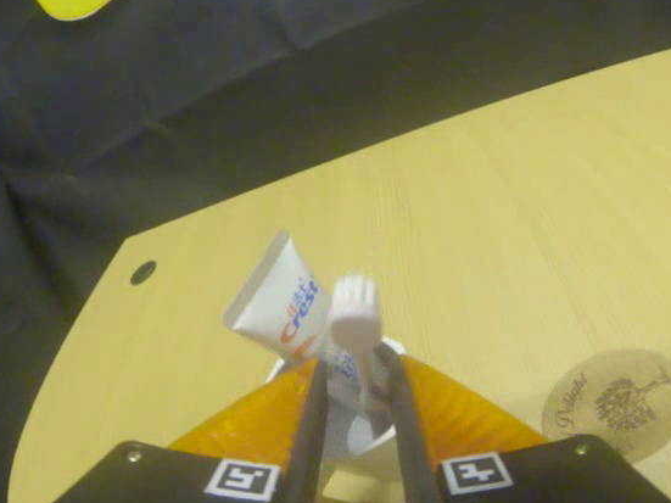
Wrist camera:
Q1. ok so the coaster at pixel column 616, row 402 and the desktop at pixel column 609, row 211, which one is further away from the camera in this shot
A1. The desktop

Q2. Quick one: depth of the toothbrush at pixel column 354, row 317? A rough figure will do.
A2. Around 5 in

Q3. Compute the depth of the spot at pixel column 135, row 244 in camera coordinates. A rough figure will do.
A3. Around 27 in

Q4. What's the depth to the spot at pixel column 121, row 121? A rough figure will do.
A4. Around 25 in

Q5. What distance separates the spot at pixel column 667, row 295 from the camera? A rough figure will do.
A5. Around 8 in

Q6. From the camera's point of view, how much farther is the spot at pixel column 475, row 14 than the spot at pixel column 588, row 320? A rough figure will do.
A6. Around 8 in

